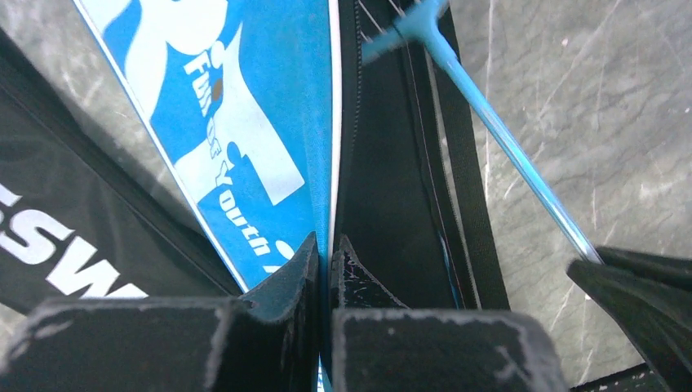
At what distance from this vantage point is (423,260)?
263 mm

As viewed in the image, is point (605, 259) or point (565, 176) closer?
point (605, 259)

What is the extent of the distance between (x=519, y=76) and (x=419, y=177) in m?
0.095

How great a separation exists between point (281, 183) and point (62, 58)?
199 mm

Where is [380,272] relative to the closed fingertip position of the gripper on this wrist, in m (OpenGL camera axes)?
(0.033, -0.038, -0.117)

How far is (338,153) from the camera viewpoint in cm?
11.0

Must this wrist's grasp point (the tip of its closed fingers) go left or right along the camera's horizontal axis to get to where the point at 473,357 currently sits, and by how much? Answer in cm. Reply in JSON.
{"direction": "right", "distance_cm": 1.8}

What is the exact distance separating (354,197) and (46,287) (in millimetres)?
242

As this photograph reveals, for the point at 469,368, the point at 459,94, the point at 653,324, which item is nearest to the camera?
the point at 469,368

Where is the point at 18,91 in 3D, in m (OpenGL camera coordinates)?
(-0.220, 0.072, -0.235)

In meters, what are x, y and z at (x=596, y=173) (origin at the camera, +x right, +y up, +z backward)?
(0.177, 0.017, -0.245)

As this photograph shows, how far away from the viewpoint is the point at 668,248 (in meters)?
0.253

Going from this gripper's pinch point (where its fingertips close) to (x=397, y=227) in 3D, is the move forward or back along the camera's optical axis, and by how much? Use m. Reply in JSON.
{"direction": "forward", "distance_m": 0.109}

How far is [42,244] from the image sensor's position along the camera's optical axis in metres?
0.256

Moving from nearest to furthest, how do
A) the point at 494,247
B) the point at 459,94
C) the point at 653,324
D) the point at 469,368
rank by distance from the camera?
the point at 469,368 < the point at 653,324 < the point at 459,94 < the point at 494,247

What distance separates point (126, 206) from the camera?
9.63 inches

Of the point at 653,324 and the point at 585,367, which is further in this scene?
the point at 585,367

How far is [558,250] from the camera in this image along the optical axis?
257 millimetres

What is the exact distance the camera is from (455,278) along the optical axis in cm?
26.5

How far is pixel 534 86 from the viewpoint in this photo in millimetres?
236

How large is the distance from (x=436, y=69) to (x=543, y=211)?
0.127 metres

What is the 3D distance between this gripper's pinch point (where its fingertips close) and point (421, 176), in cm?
12.3

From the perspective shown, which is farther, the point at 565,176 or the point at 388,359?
the point at 565,176

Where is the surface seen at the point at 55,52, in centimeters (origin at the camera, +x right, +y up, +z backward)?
(-20.4, 10.2, -24.5)

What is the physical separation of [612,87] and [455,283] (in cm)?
17.2

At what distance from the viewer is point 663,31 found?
8.90 inches
